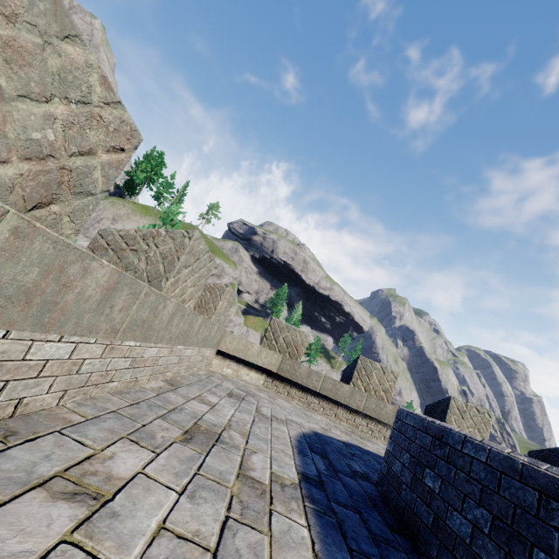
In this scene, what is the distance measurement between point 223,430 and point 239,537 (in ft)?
5.48

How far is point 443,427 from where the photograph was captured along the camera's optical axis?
8.55 feet

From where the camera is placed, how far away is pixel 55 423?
71.8 inches

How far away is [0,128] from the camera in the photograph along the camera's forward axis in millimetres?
1281

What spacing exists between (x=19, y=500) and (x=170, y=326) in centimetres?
231

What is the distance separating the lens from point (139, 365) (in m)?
3.07

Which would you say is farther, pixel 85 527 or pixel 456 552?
pixel 456 552

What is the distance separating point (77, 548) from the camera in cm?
105

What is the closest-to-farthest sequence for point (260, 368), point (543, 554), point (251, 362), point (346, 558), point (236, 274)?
point (543, 554) → point (346, 558) → point (251, 362) → point (260, 368) → point (236, 274)

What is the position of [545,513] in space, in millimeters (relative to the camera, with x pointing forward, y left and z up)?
(1543, -1468, -1290)

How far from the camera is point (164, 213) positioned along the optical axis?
9078 millimetres

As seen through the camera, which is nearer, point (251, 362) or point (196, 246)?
point (196, 246)

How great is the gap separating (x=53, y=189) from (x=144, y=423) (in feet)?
6.38

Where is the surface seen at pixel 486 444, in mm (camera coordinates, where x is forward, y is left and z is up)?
(2105, -1556, -1240)

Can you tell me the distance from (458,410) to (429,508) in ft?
25.1

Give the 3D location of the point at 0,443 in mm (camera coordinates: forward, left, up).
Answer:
(1435, 1432, -841)

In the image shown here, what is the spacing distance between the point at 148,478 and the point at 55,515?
538 millimetres

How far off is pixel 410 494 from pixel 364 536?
31.9 inches

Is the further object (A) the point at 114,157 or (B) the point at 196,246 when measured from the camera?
(B) the point at 196,246

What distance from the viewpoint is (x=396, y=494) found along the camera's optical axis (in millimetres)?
2861

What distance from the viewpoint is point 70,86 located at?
1493 mm

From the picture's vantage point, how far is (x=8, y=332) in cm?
143

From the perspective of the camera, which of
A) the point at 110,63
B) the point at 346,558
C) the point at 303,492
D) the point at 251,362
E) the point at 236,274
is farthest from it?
the point at 110,63
